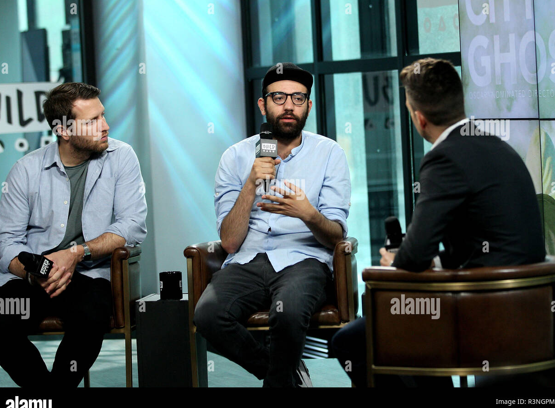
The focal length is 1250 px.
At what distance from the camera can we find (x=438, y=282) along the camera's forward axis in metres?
3.77

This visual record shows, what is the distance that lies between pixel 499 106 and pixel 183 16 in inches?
120

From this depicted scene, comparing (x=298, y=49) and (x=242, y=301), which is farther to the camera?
(x=298, y=49)

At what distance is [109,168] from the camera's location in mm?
5854

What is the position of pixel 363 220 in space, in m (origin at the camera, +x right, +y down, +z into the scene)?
(0.65, 0.12, 9.33)

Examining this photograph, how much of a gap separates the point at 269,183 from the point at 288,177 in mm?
459

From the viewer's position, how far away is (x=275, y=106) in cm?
567

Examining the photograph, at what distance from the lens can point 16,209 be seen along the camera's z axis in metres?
5.73

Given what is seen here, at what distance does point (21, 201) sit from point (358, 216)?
4.01 m

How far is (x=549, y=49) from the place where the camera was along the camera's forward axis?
6.85 metres

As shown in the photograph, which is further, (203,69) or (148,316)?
(203,69)

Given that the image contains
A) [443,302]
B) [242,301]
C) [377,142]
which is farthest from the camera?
[377,142]

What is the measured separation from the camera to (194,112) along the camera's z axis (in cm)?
916

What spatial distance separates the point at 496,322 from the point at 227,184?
89.8 inches

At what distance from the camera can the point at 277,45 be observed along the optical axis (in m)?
9.58

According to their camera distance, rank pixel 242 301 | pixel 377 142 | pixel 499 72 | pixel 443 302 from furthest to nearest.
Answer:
pixel 377 142 → pixel 499 72 → pixel 242 301 → pixel 443 302

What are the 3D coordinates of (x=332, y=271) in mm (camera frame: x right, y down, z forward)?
(250, 307, 5635)

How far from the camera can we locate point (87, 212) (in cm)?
573

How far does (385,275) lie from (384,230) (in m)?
5.49

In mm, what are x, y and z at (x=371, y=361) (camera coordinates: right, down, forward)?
(300, 504, 3987)

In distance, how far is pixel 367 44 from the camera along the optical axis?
8.99m

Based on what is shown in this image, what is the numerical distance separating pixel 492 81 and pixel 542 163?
55 centimetres

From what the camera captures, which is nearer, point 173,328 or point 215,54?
point 173,328
